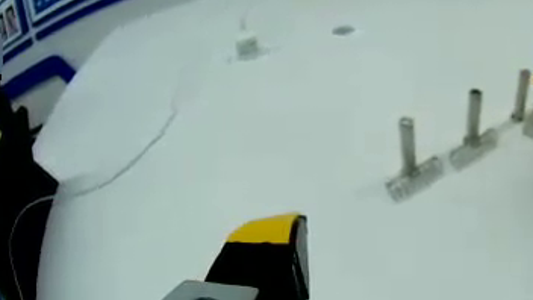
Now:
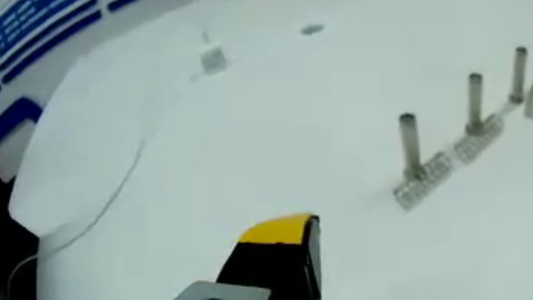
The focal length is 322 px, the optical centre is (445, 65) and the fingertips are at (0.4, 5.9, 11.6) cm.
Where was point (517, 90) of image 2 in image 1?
[518, 109]
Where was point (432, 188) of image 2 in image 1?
[424, 188]
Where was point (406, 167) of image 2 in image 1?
[402, 167]
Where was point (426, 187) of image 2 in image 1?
[418, 185]
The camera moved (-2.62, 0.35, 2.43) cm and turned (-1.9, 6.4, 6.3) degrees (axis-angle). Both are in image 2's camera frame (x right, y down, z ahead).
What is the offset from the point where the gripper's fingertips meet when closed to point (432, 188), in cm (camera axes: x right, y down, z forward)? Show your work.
Match in image 1: (424, 188)
Lens distortion: small
Without the rotation = (424, 188) rotated by (1.9, -6.4, -6.3) degrees = (401, 181)
Disparity in x = 401 - 432 = -31 px
Pixels from centre = 401 - 445 = -44 px
Depth = (focal length * move right - pixels from centre * move ahead) / disparity = (322 * (-2.62) - (-44) * 2.43) / (-31) = (-843.64 - (-106.92)) / (-31) = -736.72 / (-31) = 23.8 cm
Right of the camera ≈ -1.0 cm
Down from the camera ≈ 9.6 cm
Offset = (right, down, depth) - fingertips = (-1.0, 9.6, 23.8) - (0.4, 5.9, 11.6) = (-1.4, 3.7, 12.2) cm
Between the fingers? no
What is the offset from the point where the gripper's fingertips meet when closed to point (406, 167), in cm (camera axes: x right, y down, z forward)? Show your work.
Match in image 1: (402, 167)
Lens distortion: small
Without the rotation = (402, 167) rotated by (1.9, -6.4, -6.3) degrees = (376, 163)
Disparity in x = 376 - 406 = -30 px
Pixels from centre = 376 - 445 = -69 px
Depth = (focal length * move right - pixels from centre * move ahead) / disparity = (322 * (-2.62) - (-69) * 2.43) / (-30) = (-843.64 - (-167.67)) / (-30) = -675.97 / (-30) = 22.5 cm
Right of the camera ≈ -2.8 cm
Down from the camera ≈ 7.4 cm
Offset = (right, down, depth) - fingertips = (-2.8, 7.4, 22.5) - (0.4, 5.9, 11.6) = (-3.2, 1.5, 10.9) cm
Between the fingers? no
